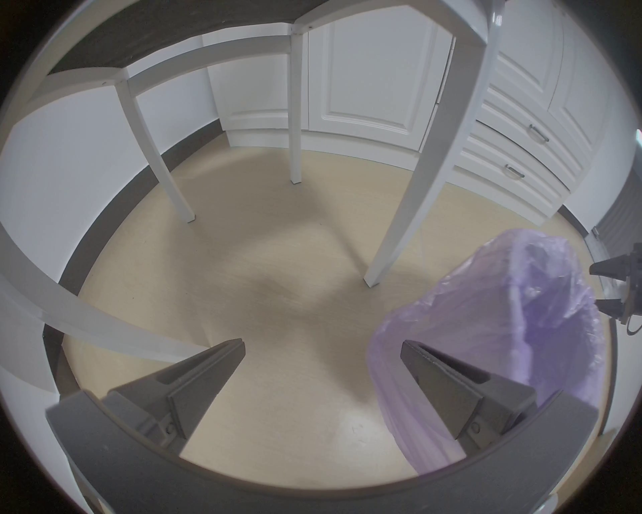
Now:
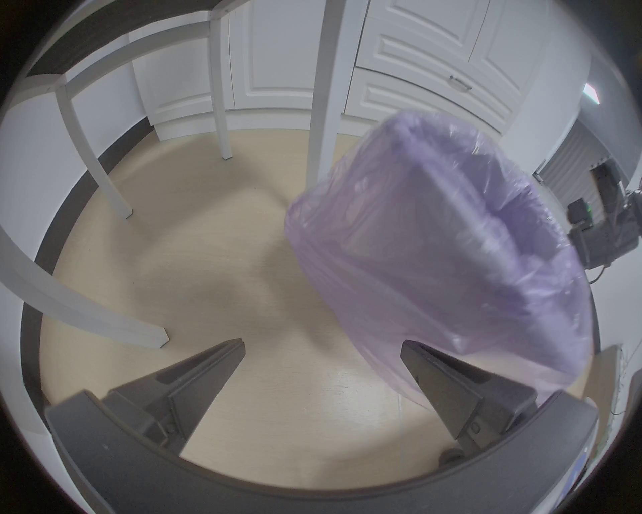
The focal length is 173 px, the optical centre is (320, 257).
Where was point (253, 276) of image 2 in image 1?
[305, 323]
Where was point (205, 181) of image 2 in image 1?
[271, 203]
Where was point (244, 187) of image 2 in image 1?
[310, 220]
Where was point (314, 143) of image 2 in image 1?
[400, 219]
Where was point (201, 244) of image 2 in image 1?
[259, 274]
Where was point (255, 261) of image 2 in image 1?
[310, 307]
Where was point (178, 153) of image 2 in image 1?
[248, 164]
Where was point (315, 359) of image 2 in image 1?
[344, 415]
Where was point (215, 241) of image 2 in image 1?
[274, 274]
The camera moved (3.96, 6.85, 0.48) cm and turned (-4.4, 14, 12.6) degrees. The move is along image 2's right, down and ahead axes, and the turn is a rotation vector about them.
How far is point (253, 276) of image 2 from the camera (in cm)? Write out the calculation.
In image 1: (305, 323)
Lens distortion: small
Without the rotation = (305, 323) rotated by (4.4, -14, -12.6) degrees = (276, 317)
Shift in y = 317 - 276 = 41 px
Pixels from centre = 317 - 257 = 60 px
Depth = (focal length * move down - pixels from centre * move ahead) / shift = (173 * 6.85 - 60 * 0.48) / 41 = (1185.05 - 28.8) / 41 = 1156.25 / 41 = 28.2 cm
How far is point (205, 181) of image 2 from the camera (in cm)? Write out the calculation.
In image 1: (271, 203)
Lens distortion: too large to triangulate
Depth ≈ 38.0 cm
